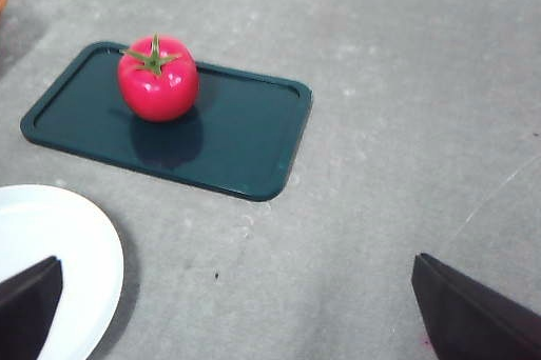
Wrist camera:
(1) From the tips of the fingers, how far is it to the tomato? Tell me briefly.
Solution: The tomato sits 0.335 metres from the gripper's fingertips.
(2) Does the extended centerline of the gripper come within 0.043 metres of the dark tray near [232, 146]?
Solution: No
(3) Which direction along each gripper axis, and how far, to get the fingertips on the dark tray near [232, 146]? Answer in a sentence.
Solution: Go 0.005 metres to the left, 0.083 metres down and 0.320 metres forward.
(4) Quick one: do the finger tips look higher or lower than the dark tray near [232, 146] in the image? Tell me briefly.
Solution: The finger tips are lower in the image.
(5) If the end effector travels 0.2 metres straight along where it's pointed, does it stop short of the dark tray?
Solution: Yes
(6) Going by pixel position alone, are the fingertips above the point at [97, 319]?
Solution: Yes.
